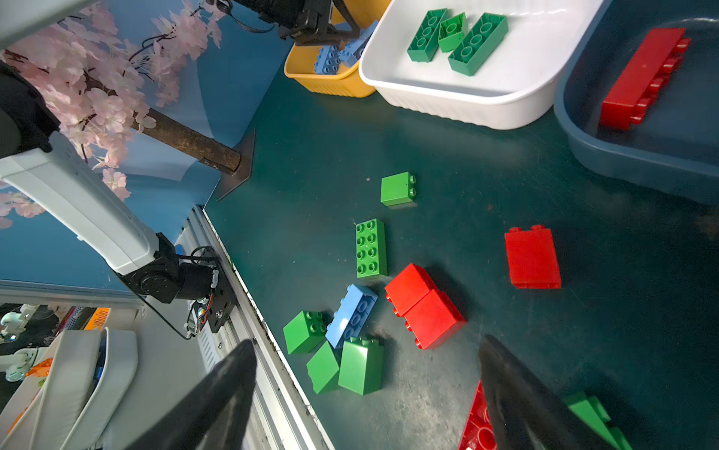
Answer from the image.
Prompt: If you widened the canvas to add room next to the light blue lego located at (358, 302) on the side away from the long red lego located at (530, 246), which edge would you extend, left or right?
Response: Left

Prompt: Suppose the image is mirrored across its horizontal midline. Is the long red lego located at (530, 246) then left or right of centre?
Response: Right

